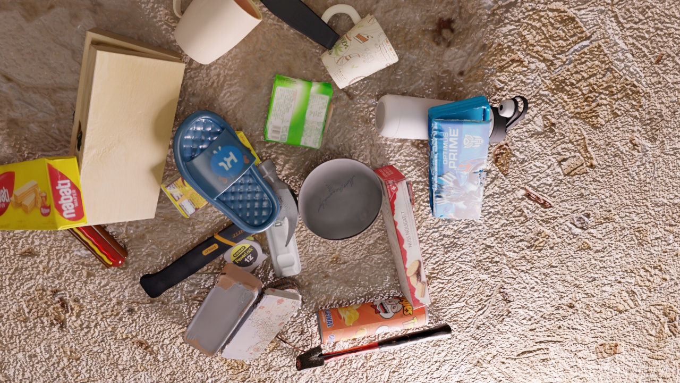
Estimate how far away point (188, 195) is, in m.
0.747
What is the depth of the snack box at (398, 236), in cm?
88.8
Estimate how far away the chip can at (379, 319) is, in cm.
95.5
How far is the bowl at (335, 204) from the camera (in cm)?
83.3
